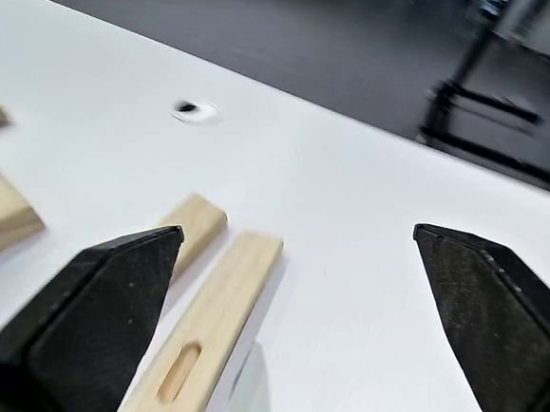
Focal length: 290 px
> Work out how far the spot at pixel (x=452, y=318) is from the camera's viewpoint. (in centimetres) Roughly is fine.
The range from the camera to the spot at pixel (x=452, y=318) is 8 centimetres.
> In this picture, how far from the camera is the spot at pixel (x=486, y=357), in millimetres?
The distance from the camera to the spot at pixel (x=486, y=357) is 61 millimetres.
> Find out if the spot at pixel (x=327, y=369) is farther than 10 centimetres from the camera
yes
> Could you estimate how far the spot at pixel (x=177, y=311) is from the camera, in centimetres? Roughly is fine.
The spot at pixel (x=177, y=311) has a depth from the camera of 21 centimetres.
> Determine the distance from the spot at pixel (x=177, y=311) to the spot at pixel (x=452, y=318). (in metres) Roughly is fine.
Between the spot at pixel (x=177, y=311) and the spot at pixel (x=452, y=318), the distance is 0.19 metres.
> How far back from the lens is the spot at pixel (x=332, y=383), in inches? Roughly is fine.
From the lens, the spot at pixel (x=332, y=383) is about 8 inches away.
